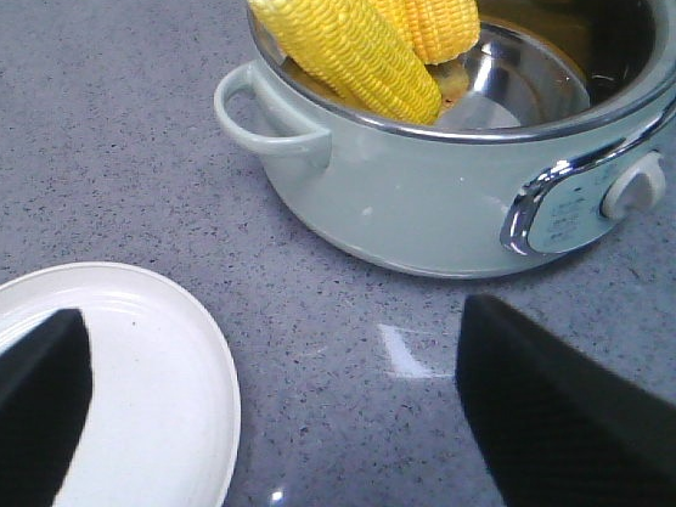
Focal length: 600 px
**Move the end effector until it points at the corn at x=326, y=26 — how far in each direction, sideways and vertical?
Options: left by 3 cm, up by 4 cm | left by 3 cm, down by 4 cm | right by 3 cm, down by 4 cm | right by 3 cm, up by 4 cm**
right by 3 cm, up by 4 cm

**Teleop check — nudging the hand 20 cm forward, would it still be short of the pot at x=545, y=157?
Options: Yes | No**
No

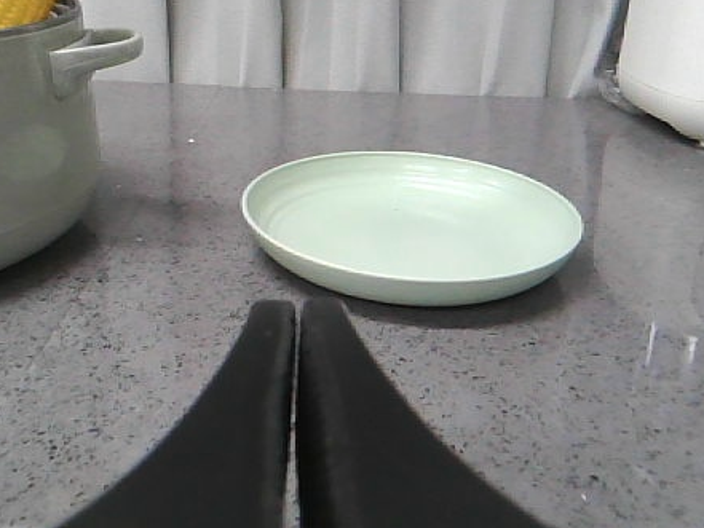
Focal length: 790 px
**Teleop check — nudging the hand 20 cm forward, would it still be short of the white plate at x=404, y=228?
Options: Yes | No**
Yes

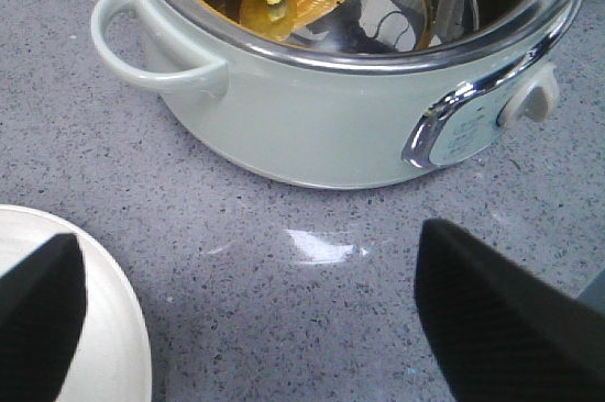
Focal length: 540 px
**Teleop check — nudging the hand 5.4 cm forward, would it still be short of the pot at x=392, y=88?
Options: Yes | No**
Yes

